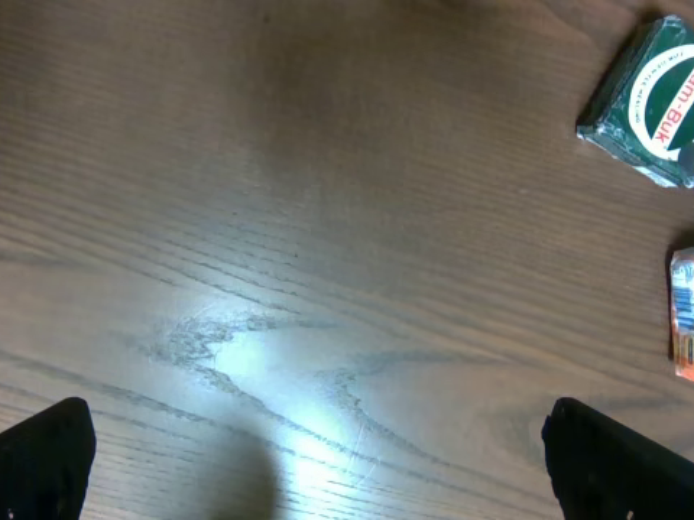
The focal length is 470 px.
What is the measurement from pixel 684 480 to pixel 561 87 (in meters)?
0.240

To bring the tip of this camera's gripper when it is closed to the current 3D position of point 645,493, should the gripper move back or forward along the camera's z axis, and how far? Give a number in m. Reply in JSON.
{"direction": "back", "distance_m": 0.025}

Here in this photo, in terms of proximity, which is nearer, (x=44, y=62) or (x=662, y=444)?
(x=44, y=62)

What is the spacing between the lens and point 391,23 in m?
0.246

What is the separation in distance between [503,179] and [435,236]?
4.8 cm

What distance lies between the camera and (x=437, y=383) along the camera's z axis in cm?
28.2

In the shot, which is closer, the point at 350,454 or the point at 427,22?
the point at 427,22

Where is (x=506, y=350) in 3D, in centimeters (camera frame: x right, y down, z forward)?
(9.3, 5.3, 28.2)

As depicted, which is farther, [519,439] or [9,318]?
[519,439]

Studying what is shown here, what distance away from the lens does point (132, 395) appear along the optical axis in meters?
0.266

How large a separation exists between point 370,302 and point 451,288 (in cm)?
4.7

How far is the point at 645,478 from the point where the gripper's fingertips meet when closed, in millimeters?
56

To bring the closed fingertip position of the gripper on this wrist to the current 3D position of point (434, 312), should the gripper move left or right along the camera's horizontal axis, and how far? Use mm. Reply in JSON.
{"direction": "right", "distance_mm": 57}

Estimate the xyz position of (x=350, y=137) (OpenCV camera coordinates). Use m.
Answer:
(0.001, -0.066, 0.254)

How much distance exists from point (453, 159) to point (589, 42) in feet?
0.307

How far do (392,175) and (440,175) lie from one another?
0.026 meters

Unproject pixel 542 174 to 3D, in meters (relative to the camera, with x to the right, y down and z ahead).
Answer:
(0.108, -0.048, 0.267)

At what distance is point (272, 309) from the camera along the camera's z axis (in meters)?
0.265

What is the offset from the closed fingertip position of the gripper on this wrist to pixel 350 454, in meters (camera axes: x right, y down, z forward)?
(0.009, 0.084, 0.190)

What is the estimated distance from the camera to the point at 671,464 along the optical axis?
0.228 ft

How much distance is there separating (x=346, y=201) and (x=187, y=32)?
0.121 m

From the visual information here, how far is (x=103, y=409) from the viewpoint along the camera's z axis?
26.6cm

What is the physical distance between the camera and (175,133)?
0.801 ft

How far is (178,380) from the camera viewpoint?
0.877ft

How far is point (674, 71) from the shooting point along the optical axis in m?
0.239
